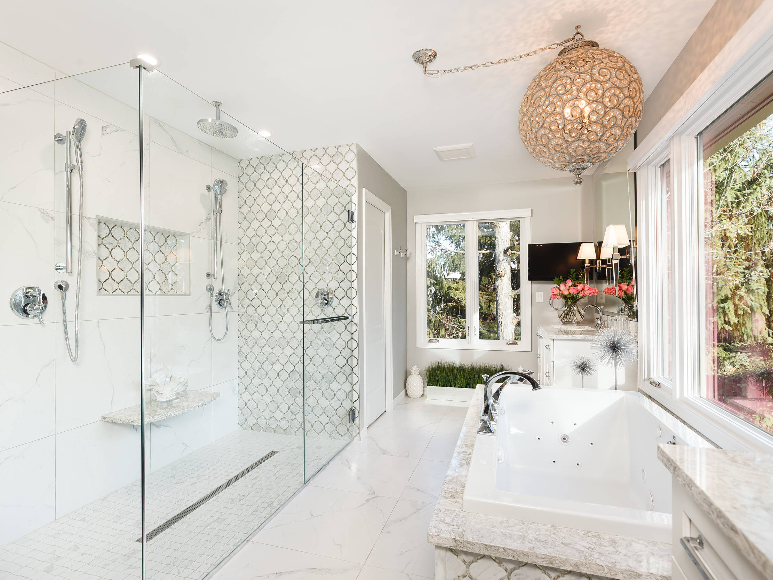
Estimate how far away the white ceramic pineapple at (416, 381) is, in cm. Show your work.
Edges: (415, 365), (415, 398)
True size ≈ 37.5 cm
Size in the image = 398 - 365 = 33 px
Focal length ≈ 390 px
Depth = focal length · true size / size in the image = 390 · 37.5 / 33 = 443.2 cm
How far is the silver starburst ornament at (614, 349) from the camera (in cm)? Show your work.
Edges: (591, 348), (637, 348)
True size ≈ 30.4 cm
Size in the image = 637 - 591 = 46 px
Depth = focal length · true size / size in the image = 390 · 30.4 / 46 = 257.7 cm
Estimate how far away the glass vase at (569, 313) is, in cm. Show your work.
Edges: (557, 313), (583, 313)
True size ≈ 24.1 cm
Size in the image = 583 - 557 = 26 px
Depth = focal length · true size / size in the image = 390 · 24.1 / 26 = 361.5 cm
